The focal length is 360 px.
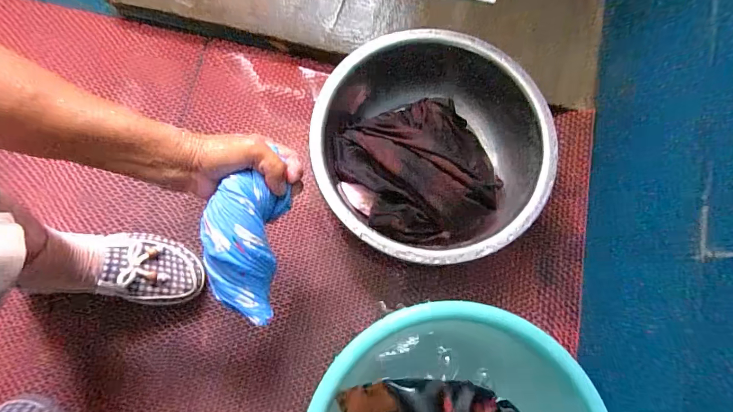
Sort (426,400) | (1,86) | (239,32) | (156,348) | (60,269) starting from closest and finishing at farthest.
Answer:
(1,86) < (426,400) < (60,269) < (156,348) < (239,32)

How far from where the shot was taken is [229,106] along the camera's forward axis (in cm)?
60.6

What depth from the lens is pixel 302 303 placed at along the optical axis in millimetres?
530

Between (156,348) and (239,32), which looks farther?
(239,32)

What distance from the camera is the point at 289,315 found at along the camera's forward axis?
52.5cm

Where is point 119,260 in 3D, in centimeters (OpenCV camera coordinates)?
(-31.9, 7.1, 47.0)

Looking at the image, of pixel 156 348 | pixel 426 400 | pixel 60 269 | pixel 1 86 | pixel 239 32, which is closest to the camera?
pixel 1 86

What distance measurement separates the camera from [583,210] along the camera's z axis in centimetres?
54.6

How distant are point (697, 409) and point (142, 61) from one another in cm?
94.8

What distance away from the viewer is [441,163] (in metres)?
0.466

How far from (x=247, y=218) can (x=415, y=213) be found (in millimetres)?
205

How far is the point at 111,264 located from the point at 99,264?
1.3 centimetres

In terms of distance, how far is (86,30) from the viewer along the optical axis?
2.016 ft

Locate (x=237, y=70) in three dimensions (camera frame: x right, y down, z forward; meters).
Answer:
(-0.215, -0.226, 0.604)

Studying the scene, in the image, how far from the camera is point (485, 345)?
1.307ft

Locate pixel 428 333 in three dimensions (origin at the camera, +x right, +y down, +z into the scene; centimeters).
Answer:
(6.9, 14.2, 40.5)

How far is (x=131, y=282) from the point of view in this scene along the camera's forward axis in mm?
472

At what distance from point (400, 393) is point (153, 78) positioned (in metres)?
0.620

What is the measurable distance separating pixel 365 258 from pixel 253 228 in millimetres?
238

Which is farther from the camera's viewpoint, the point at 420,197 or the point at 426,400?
the point at 420,197

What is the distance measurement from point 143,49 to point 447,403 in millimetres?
706

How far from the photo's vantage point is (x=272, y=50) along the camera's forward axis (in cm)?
59.3

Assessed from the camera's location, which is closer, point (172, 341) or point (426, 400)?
point (426, 400)
